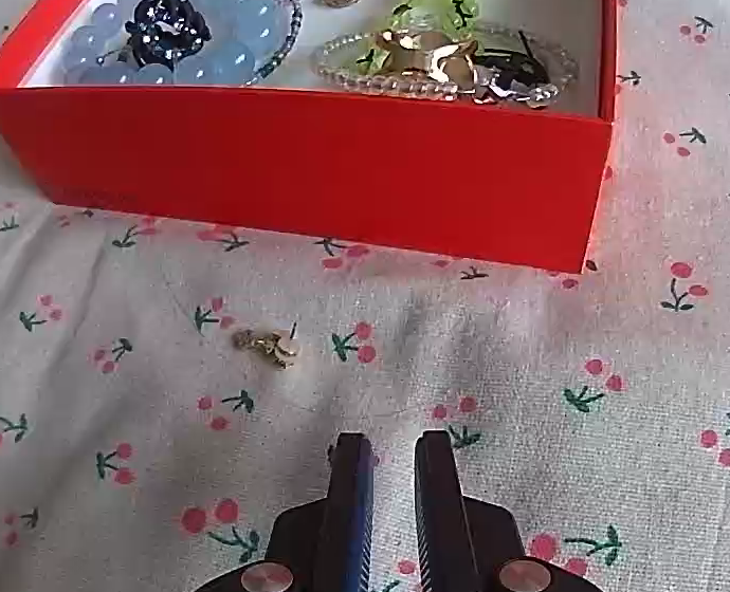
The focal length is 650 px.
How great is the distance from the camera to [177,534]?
0.456 feet

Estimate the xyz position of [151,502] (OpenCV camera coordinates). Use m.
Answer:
(-0.051, 0.049, 0.144)

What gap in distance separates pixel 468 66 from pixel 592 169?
3.6cm

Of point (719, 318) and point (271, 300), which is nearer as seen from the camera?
point (719, 318)

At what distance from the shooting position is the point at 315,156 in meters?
0.150

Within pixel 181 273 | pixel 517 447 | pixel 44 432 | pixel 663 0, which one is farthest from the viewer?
pixel 663 0

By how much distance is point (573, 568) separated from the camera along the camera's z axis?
120 mm

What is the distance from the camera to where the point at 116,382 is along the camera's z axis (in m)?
0.164

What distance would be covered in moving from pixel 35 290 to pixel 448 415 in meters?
0.131

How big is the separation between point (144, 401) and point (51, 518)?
0.040 m

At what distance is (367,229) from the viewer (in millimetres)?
171

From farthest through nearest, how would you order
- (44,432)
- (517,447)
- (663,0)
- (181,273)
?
(663,0) > (181,273) > (44,432) > (517,447)

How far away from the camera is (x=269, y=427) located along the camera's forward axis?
150mm

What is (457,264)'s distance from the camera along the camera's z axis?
169 mm

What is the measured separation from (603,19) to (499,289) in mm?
74

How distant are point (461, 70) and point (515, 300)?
0.058 metres

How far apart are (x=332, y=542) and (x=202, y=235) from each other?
0.125 metres

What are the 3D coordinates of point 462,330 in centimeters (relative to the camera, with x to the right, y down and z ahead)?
(2.4, 0.8, 15.6)

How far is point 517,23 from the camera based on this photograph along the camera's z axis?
0.162 metres

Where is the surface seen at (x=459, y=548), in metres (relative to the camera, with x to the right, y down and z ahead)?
(0.012, 0.032, 0.079)

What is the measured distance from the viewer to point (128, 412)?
0.159 meters

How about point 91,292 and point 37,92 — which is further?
point 91,292

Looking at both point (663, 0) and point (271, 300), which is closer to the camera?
point (271, 300)
